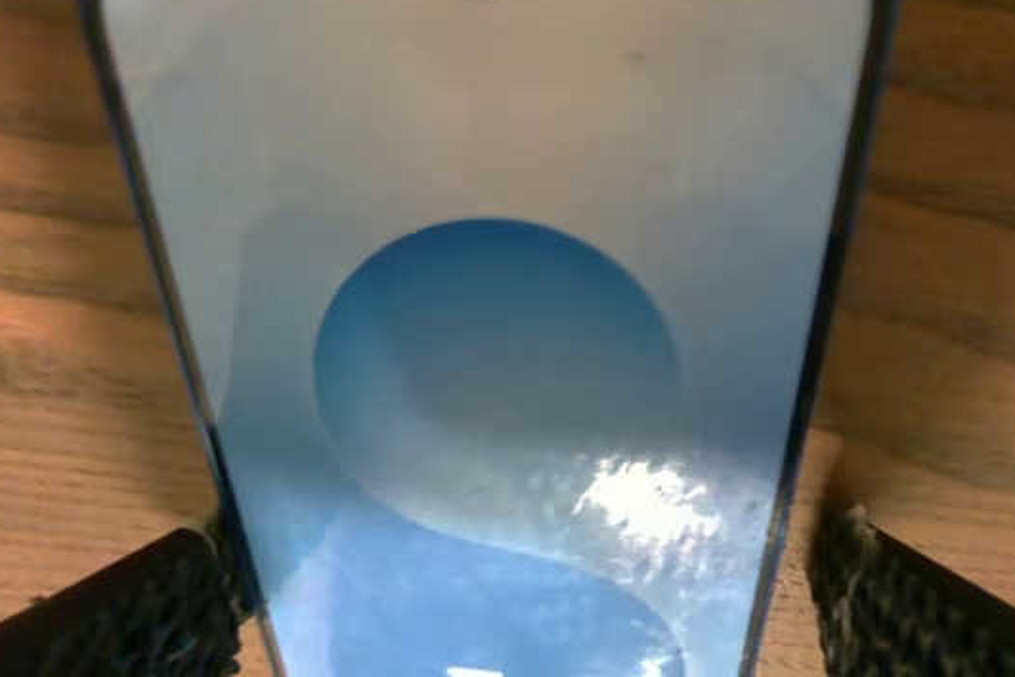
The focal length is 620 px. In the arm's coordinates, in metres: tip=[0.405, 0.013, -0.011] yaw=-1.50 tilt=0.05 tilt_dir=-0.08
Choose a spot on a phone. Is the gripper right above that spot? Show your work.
Phone: pixel (497, 190)
Spot straight below the gripper: (537, 553)
Gap right in the picture ≈ -0.005 m
Gap up in the picture ≈ 0.055 m
Picture right, in the arm's axes = (cos(yaw), sin(yaw)) = (cos(-1.50), sin(-1.50)) = (0.071, -0.997)
Picture up, in the arm's axes = (-sin(yaw), cos(yaw)) = (0.997, 0.071)
Move = gap right · picture right + gap up · picture up = -0.005 · (0.071, -0.997) + 0.055 · (0.997, 0.071) = (0.054, 0.009) m
Goal = tip + move = (0.405, 0.013) + (0.054, 0.009) = (0.459, 0.022) m
Distance to move = √(0.054² + 0.009²) = 0.055 m
Lined up (within 0.02 m)? 0.055 ≥ 0.02, so no
